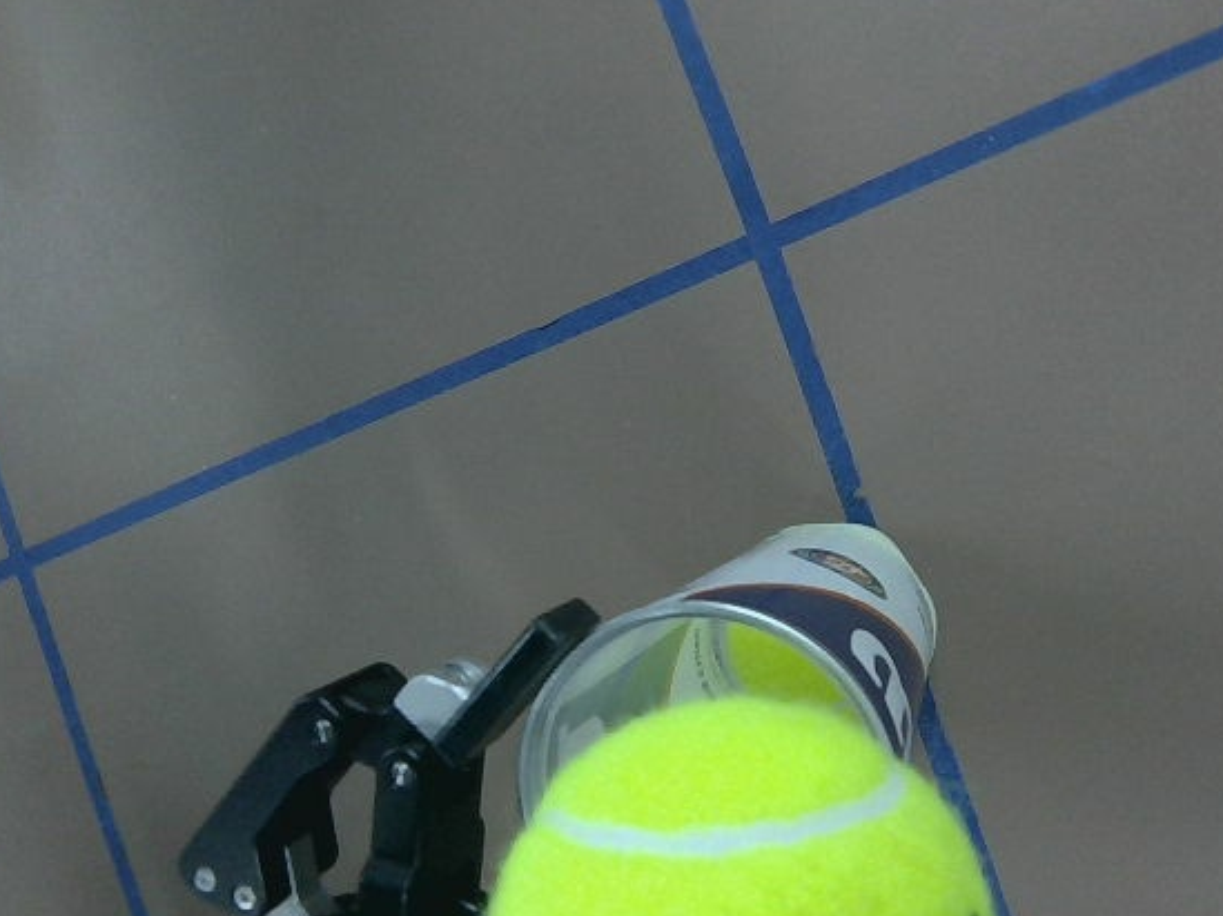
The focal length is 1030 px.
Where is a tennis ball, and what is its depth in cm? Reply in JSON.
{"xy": [734, 881], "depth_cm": 10.6}
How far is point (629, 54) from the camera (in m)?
0.403
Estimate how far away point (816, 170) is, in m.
0.387
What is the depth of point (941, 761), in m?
0.393
